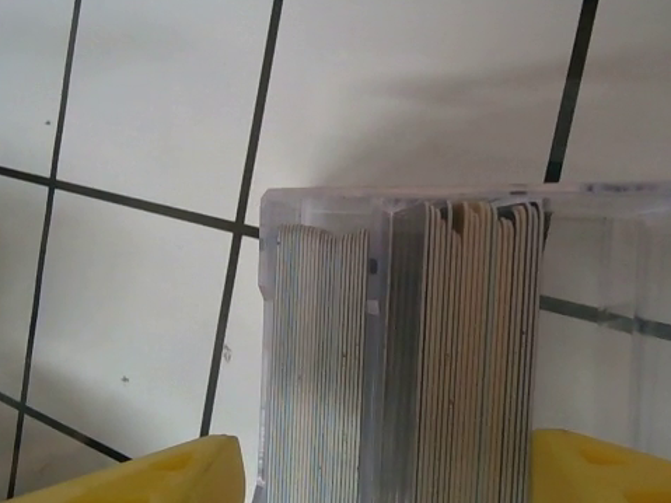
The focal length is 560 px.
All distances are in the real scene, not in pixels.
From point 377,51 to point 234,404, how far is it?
5.04 inches

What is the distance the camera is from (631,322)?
13.8 cm

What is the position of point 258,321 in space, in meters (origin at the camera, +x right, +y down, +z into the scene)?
(-0.026, 0.024, 0.192)

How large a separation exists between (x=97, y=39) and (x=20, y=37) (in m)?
0.049

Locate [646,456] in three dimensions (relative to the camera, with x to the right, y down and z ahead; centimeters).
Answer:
(4.4, 2.9, 7.5)

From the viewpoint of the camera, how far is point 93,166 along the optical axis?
0.229m

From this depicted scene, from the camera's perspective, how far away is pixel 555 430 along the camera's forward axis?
85 mm

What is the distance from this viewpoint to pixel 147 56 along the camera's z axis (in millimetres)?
215

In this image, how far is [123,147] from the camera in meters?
0.221

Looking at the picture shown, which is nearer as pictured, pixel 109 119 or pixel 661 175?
pixel 661 175

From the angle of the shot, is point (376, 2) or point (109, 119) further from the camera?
point (109, 119)

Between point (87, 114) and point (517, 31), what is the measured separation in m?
0.171

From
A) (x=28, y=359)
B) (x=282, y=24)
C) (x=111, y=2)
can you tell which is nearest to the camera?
(x=282, y=24)

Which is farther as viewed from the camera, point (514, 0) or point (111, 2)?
point (111, 2)

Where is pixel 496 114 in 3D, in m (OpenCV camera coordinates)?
(0.046, -0.039, 0.154)

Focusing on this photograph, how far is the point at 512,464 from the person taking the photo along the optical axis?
8.4 cm

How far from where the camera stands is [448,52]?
0.160 m

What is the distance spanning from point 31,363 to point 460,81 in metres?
0.214

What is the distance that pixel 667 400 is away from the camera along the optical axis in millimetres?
134

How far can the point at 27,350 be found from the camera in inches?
9.80

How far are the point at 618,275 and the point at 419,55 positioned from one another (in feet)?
0.278

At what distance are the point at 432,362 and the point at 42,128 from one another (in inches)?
8.70

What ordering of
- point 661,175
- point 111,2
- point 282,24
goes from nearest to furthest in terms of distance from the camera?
point 661,175, point 282,24, point 111,2
